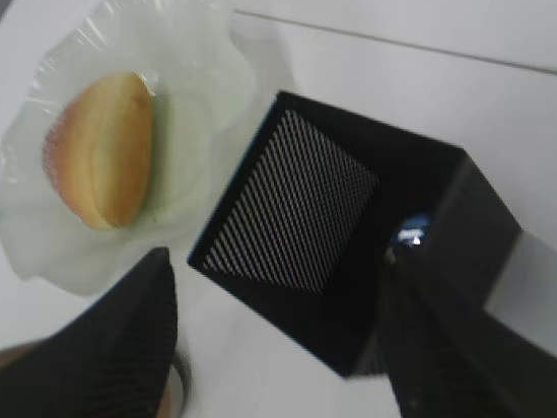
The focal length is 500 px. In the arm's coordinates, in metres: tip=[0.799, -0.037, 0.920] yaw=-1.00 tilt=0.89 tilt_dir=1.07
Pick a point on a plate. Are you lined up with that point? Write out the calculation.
Plate: at (160, 29)
Spot straight below the gripper: (418, 289)
Gap right in the image ≈ -0.166 m
Gap up in the image ≈ 0.190 m
Image right, in the arm's axes = (cos(yaw), sin(yaw)) = (cos(-1.00), sin(-1.00)) = (0.540, -0.841)
Image up, in the arm's axes = (-sin(yaw), cos(yaw)) = (0.841, 0.540)
Move = gap right × image right + gap up × image up = -0.166 × (0.540, -0.841) + 0.190 × (0.841, 0.540) = (0.070, 0.242) m
New position = tip + move = (0.799, -0.037) + (0.070, 0.242) = (0.869, 0.205) m
Length of the move = √(0.070² + 0.242²) = 0.252 m
Lined up (within 0.02 m)? 0.252 ≥ 0.02, so no
